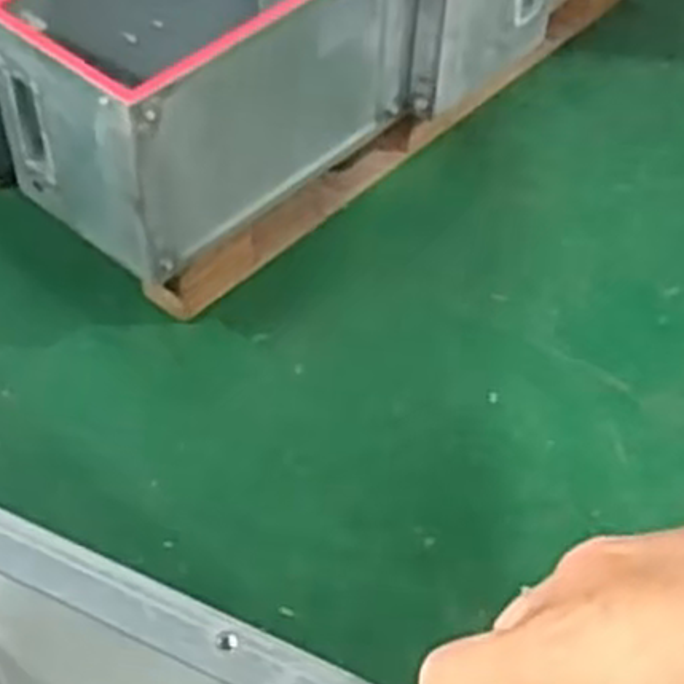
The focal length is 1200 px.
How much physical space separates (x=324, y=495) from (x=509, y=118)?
781 millimetres

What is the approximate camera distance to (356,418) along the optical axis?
1692 millimetres

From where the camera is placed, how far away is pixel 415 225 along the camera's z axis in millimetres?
1939

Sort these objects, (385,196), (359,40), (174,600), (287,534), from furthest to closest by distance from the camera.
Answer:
(385,196)
(359,40)
(287,534)
(174,600)

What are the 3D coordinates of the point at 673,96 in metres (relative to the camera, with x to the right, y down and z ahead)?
(0.563, -0.414, 2.120)

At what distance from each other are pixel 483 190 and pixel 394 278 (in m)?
0.229

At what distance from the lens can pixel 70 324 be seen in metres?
1.775

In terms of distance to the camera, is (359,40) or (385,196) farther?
(385,196)

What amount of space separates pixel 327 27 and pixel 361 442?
0.572m

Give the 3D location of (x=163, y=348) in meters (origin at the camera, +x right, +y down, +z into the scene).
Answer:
(-0.265, 0.011, 1.765)

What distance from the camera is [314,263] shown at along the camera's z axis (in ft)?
6.203

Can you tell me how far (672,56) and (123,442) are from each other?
4.242ft

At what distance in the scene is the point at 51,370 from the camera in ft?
5.622

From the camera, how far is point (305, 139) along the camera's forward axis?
5.838 feet

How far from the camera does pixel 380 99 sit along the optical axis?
186.4cm

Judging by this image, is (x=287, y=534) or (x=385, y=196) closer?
(x=287, y=534)

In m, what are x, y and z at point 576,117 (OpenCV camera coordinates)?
(0.386, -0.368, 2.049)

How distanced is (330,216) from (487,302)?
0.292m

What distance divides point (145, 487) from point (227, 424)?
0.158 m

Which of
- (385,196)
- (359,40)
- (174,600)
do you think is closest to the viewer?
(174,600)

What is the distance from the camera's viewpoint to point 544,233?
6.387 ft

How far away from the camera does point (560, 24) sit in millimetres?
2195
